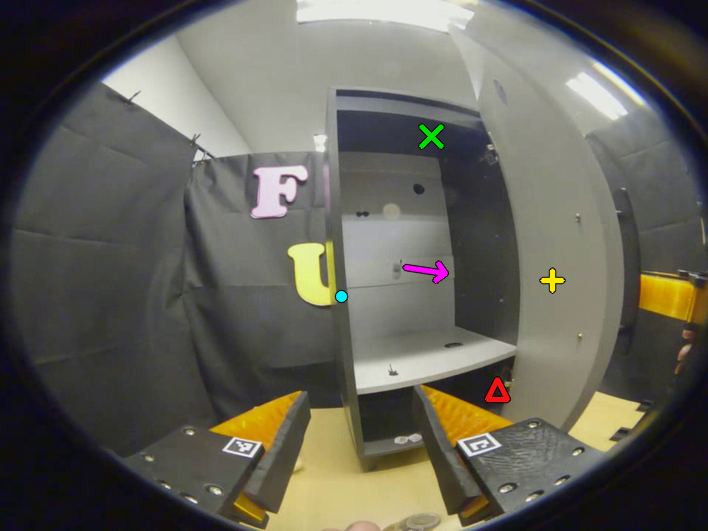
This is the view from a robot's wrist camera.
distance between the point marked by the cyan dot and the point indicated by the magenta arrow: 47 centimetres
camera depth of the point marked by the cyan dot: 33 centimetres
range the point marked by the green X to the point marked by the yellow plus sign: 51 centimetres
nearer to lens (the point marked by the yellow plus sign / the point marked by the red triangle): the point marked by the yellow plus sign
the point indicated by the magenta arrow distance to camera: 69 centimetres
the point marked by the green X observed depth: 53 centimetres
